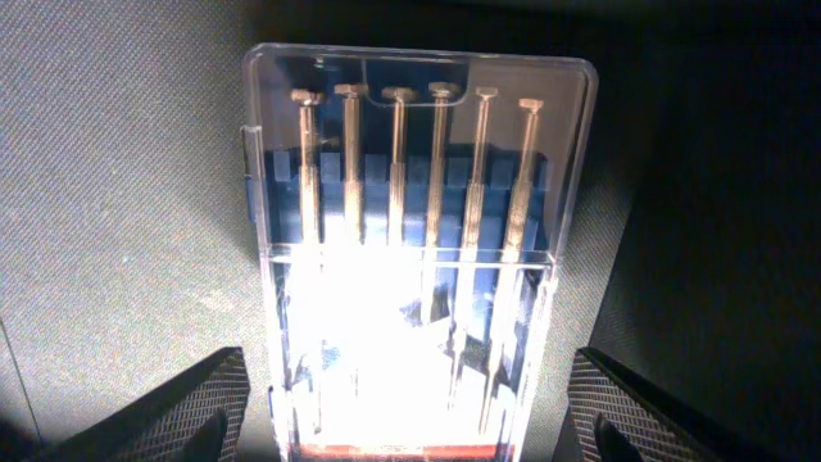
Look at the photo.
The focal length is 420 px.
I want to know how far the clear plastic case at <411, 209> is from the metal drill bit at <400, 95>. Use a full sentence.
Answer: The metal drill bit at <400, 95> lies at a distance from the clear plastic case at <411, 209> of about 0.027 m.
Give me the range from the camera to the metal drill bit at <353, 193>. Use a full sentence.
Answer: The metal drill bit at <353, 193> has a depth from the camera of 0.099 m.
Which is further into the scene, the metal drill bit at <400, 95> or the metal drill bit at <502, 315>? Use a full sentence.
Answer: Checking the metal drill bit at <400, 95> against the metal drill bit at <502, 315>, the farther from the camera turns out to be the metal drill bit at <502, 315>.
